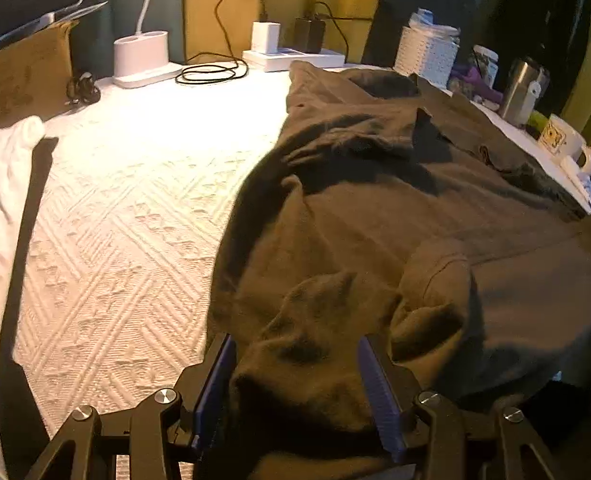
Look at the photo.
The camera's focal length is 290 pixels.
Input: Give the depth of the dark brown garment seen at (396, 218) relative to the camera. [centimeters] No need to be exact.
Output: Roughly 19 centimeters
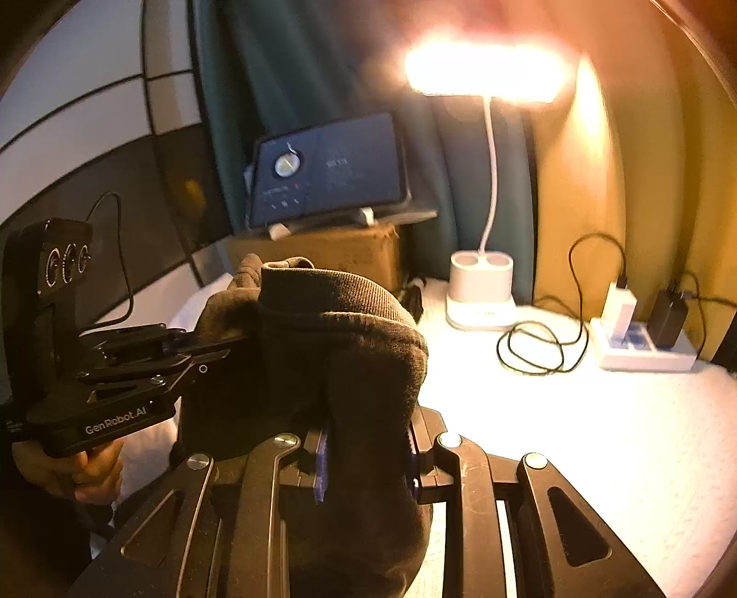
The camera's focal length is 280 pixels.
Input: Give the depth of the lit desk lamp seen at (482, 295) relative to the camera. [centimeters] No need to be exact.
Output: Roughly 38 centimeters
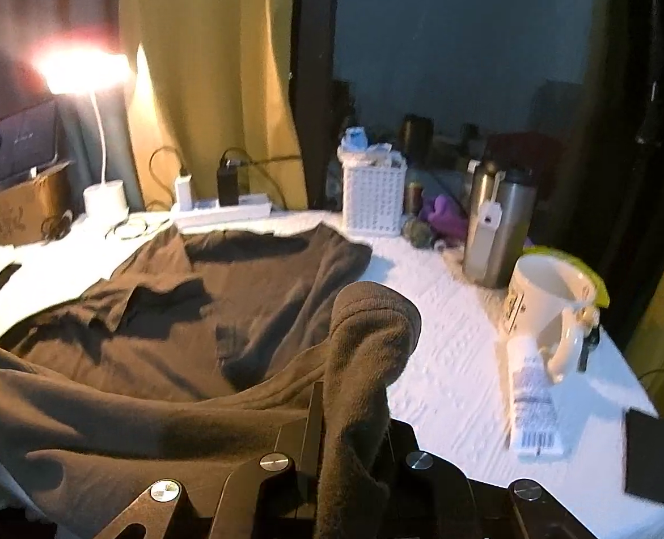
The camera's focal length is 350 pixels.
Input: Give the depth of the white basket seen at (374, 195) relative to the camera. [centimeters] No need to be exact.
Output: Roughly 54 centimeters
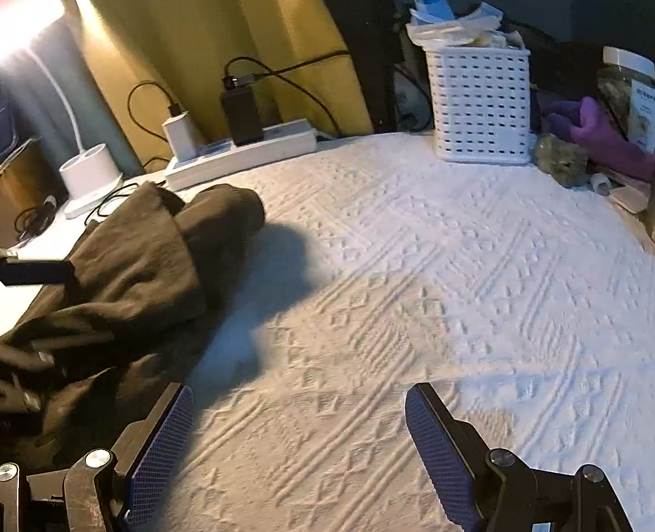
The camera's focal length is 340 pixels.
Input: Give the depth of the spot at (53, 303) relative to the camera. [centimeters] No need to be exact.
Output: Roughly 17 centimeters
